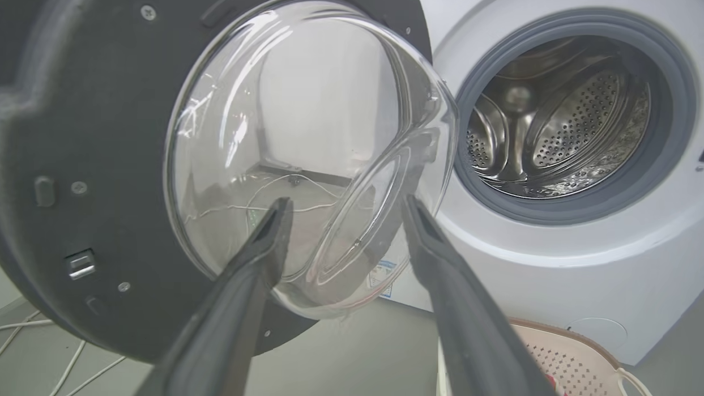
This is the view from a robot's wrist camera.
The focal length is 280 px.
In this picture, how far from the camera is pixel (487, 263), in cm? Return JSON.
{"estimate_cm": 56}
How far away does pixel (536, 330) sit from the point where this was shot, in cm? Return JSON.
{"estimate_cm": 51}
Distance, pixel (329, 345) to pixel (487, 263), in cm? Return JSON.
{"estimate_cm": 39}
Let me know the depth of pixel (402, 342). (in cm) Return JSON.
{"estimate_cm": 64}
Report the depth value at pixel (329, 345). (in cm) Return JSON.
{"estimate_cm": 64}
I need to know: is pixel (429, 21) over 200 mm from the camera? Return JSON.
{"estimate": true}
